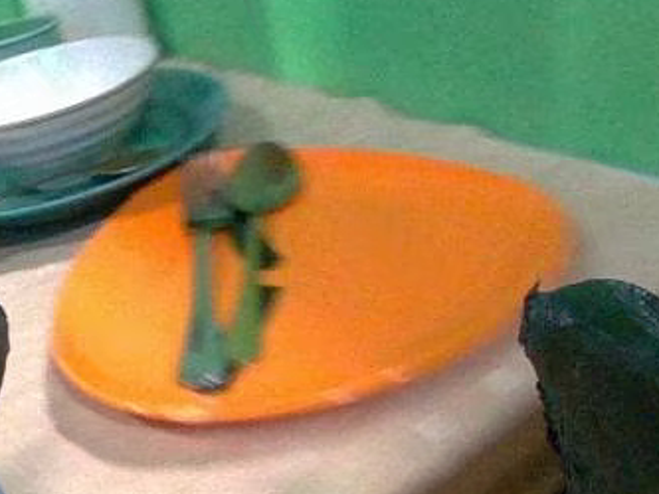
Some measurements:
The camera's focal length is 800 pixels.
In this image, the depth of the spot at pixel (246,419) is roughly 29 centimeters.
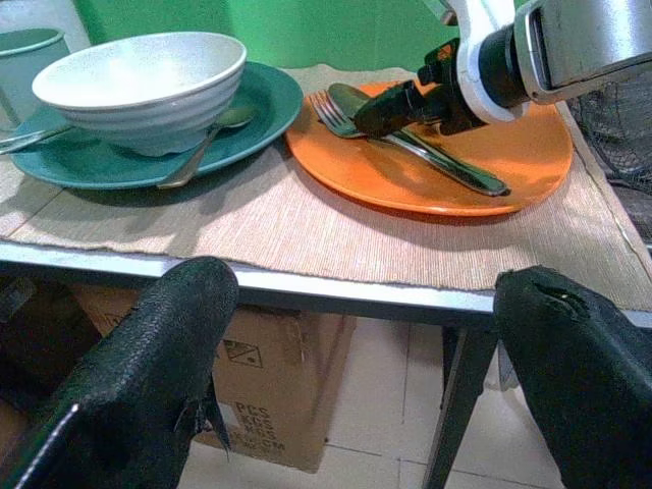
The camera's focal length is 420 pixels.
In this image, the depth of the spot at pixel (167,341) is roughly 7 centimeters.
